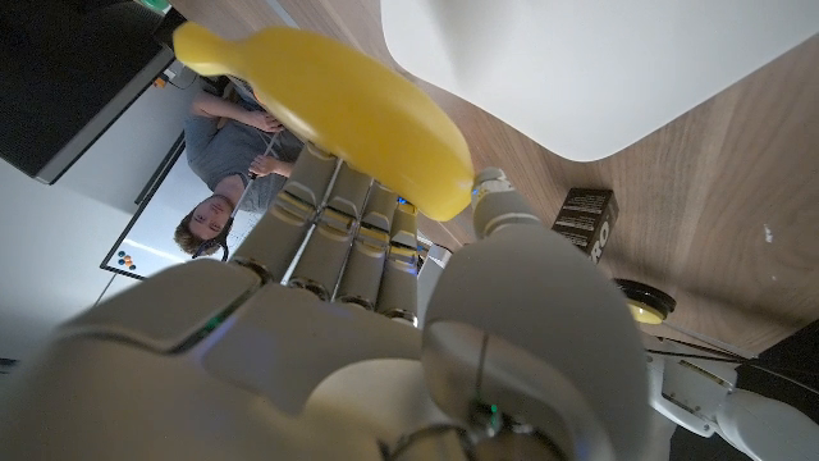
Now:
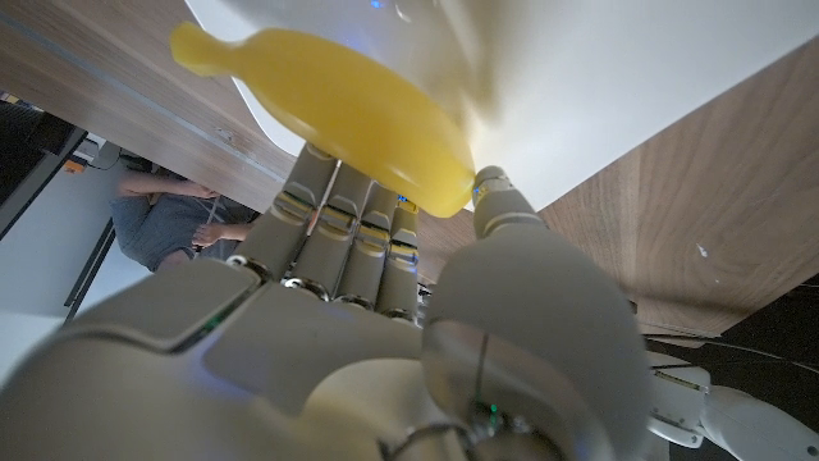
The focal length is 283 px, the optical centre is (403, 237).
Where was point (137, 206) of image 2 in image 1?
[207, 126]
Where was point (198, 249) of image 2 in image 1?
[253, 176]
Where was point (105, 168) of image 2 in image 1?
[183, 87]
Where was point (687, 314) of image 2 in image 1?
[729, 321]
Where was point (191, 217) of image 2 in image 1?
[251, 146]
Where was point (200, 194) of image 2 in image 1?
[262, 126]
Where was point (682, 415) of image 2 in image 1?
[699, 403]
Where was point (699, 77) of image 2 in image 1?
out of view
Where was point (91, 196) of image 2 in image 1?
[167, 111]
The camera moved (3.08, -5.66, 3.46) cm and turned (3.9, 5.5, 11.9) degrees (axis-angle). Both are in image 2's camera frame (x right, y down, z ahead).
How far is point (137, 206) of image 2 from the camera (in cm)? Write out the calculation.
Same point in image 1: (207, 126)
Lens distortion: small, but non-square pixels can throw off triangulation
Depth by eye ≈ 123.5 cm
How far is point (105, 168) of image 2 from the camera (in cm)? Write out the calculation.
Same point in image 1: (183, 87)
Lens distortion: small, but non-square pixels can throw off triangulation
Depth by eye ≈ 148.7 cm
